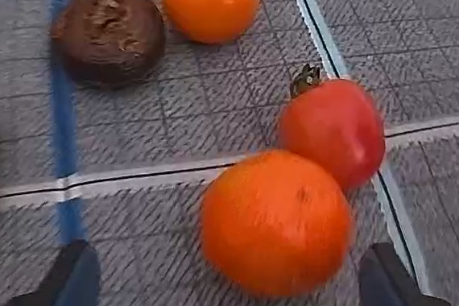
If you stood facing the lens, would the tangerine at (276, 222) be on your right compared to the dark fruit at (106, 37)?
[a] yes
[b] no
b
Cropping away the half of the image with the dark fruit at (106, 37), which half would be kept, left or right?
[a] right
[b] left
a
